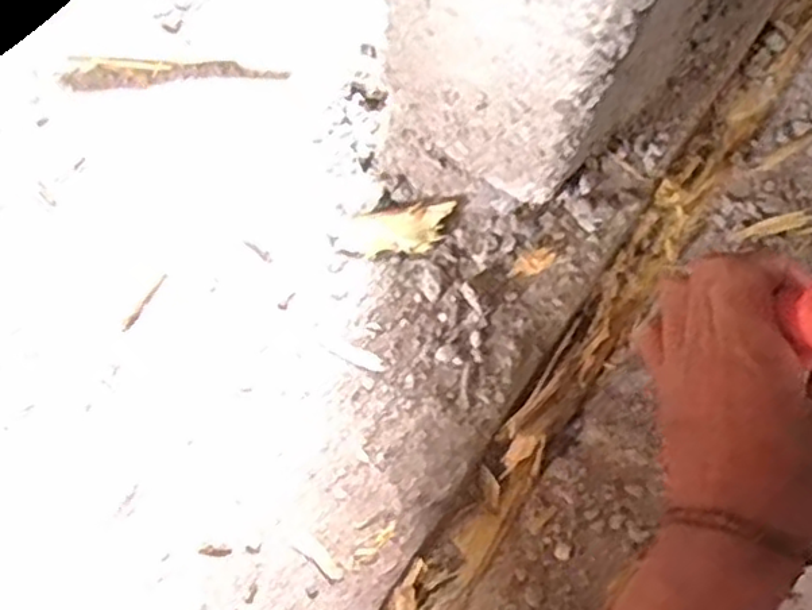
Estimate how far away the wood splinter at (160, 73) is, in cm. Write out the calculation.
Edge pixels: (60, 74), (289, 73)
Physical span ≈ 14.3 cm
Span in the image = √((289 − 60)² + (74 − 73)²) = 229 px
Focal length ≈ 820 px
Depth = focal length × physical span / span in the image = 820 × 14.3 / 229 = 51.2 cm
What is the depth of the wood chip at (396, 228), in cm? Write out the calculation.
Edge pixels: (337, 238), (444, 227)
Physical span ≈ 6.3 cm
Span in the image = √((444 − 337)² + (238 − 227)²) = 108 px
Depth = focal length × physical span / span in the image = 820 × 6.3 / 108 = 47.8 cm
